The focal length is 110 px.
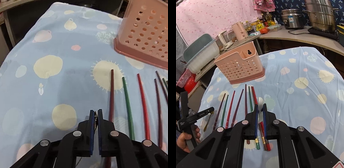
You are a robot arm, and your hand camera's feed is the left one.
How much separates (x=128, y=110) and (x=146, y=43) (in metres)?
0.145

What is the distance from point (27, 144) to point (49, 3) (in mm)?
537

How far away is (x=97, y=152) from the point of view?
0.381 ft

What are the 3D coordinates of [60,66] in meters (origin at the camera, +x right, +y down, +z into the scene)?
(-0.040, -0.030, 0.180)

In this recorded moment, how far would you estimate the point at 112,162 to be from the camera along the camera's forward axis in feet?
0.361

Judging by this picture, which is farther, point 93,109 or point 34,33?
point 34,33

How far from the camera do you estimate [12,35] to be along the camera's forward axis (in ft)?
1.346

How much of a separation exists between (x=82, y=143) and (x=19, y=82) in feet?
0.464

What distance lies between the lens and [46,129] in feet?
0.409

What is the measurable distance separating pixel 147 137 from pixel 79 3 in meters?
0.780

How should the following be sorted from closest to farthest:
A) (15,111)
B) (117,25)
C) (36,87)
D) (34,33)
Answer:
1. (15,111)
2. (36,87)
3. (34,33)
4. (117,25)

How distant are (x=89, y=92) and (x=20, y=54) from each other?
157mm

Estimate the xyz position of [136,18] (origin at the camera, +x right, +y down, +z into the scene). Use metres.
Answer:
(0.091, -0.120, 0.149)

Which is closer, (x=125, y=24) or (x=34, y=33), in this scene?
(x=125, y=24)

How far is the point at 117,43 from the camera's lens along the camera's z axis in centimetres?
21.8

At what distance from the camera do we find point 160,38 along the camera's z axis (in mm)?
160

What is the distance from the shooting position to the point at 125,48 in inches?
8.29

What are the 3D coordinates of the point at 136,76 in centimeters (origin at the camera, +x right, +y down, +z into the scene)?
(10.2, -1.6, 19.1)

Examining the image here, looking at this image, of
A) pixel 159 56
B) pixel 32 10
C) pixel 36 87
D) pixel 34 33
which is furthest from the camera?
pixel 32 10

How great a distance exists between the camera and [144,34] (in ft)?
0.550

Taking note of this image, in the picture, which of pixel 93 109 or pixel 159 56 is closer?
pixel 93 109

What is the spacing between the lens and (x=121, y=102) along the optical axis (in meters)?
0.159

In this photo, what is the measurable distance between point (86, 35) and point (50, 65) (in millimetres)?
122
